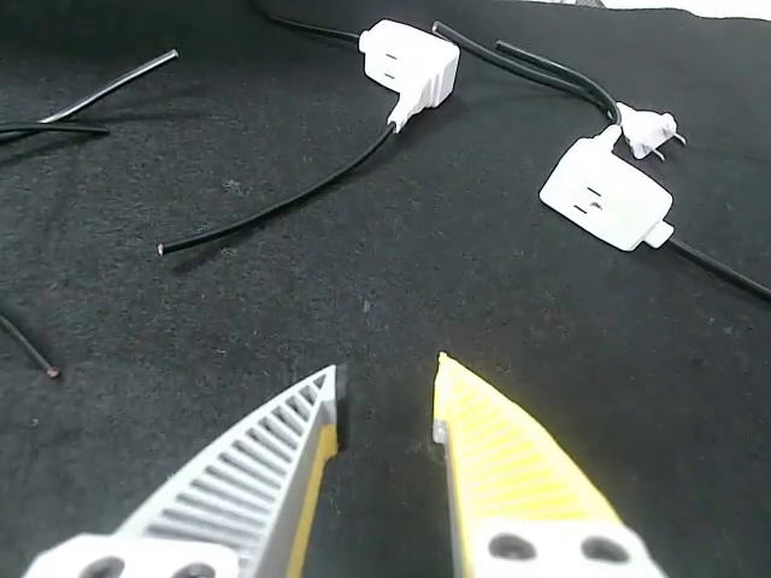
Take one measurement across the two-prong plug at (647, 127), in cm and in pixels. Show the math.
True size: about 2.8 cm
Endpoints: (625, 139), (673, 115)
Size in pixels = sqrt((673 - 625)^2 + (139 - 115)^2) = 54 px
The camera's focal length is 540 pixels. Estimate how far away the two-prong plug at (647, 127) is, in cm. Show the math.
Distance = focal length * true size / size in pixels = 540 * 2.8 / 54 = 28.0 cm
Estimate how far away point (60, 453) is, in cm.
16.7
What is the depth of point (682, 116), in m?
0.32
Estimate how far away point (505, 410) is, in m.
0.12
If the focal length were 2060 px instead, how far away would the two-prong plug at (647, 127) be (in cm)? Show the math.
Distance = focal length * true size / size in pixels = 2060 * 2.8 / 54 = 106.8 cm
